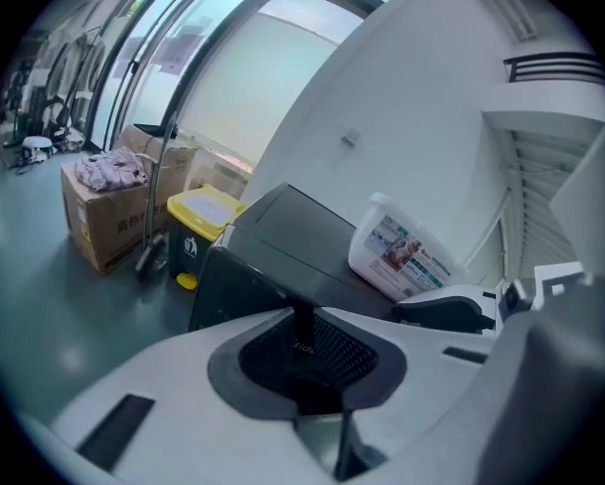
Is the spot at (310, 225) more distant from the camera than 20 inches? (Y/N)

N

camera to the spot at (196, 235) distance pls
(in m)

around 0.574 metres

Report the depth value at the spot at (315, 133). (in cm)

around 70.5 centimetres

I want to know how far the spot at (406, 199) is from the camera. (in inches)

around 35.4 inches

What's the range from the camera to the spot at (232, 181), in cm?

around 124.5 centimetres

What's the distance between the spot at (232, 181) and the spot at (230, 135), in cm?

around 41.7 centimetres

